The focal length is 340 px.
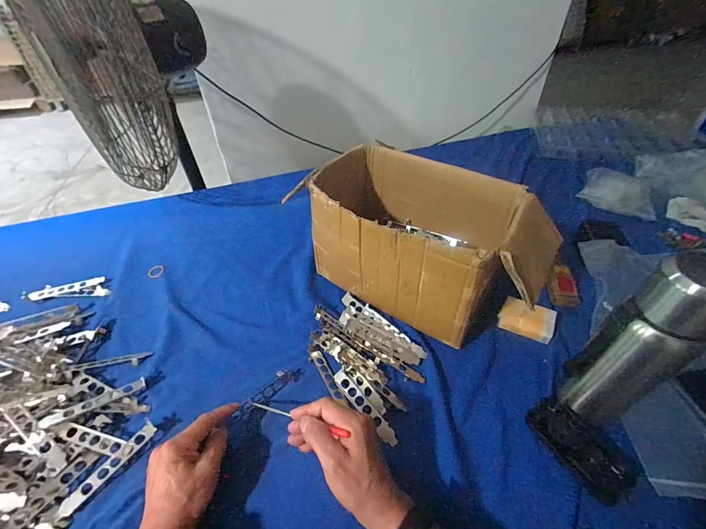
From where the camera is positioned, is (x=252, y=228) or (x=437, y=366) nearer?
(x=437, y=366)

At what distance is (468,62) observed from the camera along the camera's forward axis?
44.68 inches

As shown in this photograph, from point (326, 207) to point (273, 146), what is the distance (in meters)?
0.769

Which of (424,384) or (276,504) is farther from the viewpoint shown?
(424,384)

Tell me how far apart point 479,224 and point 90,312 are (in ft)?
2.312

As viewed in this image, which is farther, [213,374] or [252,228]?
[252,228]

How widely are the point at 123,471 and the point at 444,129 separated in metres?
1.340

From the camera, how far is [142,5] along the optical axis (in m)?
0.619

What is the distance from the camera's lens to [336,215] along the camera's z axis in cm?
48.3

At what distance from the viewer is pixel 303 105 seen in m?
1.081

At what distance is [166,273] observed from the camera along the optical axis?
0.677 meters

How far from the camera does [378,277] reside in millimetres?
509

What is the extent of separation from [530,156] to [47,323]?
3.803ft

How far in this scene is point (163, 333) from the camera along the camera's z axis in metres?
0.563

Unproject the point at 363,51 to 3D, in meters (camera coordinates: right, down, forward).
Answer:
(0.031, -0.652, 1.029)

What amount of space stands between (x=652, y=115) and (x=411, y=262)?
117.2 centimetres

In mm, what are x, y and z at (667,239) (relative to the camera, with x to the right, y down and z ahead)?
(619, -48, 661)

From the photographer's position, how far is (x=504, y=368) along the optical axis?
1.624 ft

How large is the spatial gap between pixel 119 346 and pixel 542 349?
2.199 ft

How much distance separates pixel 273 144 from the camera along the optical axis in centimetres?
113.8

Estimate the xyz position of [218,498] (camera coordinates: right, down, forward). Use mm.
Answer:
(-150, 262, 375)

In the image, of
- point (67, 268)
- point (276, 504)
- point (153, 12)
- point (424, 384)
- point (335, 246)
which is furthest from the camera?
point (67, 268)

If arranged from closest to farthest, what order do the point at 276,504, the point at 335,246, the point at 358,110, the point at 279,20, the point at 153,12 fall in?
the point at 276,504
the point at 335,246
the point at 153,12
the point at 279,20
the point at 358,110
